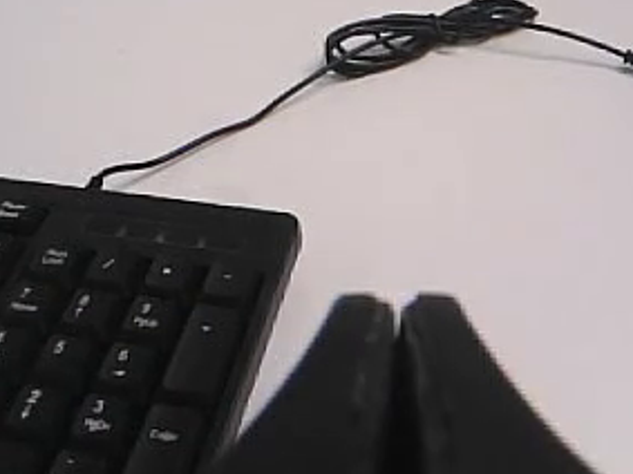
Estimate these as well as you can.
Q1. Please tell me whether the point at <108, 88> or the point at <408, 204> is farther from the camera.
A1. point at <108, 88>

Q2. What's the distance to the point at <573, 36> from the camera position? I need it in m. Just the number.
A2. 0.515

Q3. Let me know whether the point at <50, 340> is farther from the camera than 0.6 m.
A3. No.

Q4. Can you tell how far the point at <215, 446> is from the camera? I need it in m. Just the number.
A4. 0.304

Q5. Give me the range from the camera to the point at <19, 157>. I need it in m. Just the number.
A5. 0.444

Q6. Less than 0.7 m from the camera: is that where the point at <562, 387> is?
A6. Yes.

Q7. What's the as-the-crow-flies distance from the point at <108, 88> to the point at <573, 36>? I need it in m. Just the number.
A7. 0.218

